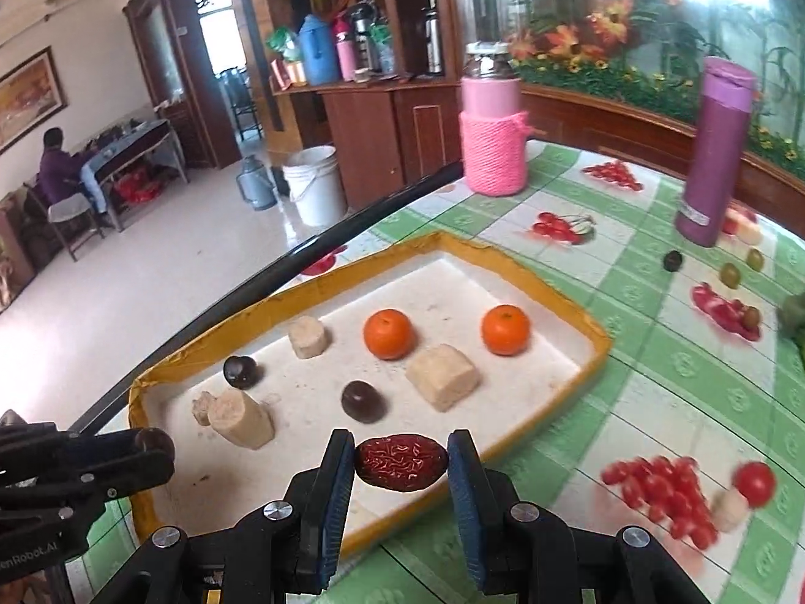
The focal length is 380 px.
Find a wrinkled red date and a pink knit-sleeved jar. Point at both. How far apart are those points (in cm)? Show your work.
Wrinkled red date: pixel (404, 463), depth ≈ 11.7 cm
Pink knit-sleeved jar: pixel (496, 128), depth ≈ 35.1 cm
Offset across the image ≈ 29.0 cm
Depth offset = 35.1 - 11.7 = 23.4 cm
Total distance = √(offset across the image² + depth offset²) = √(29.0² + 23.4²) = 37.3 cm
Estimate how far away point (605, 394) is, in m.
0.226
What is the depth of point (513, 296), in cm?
27.5
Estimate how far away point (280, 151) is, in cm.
205.0
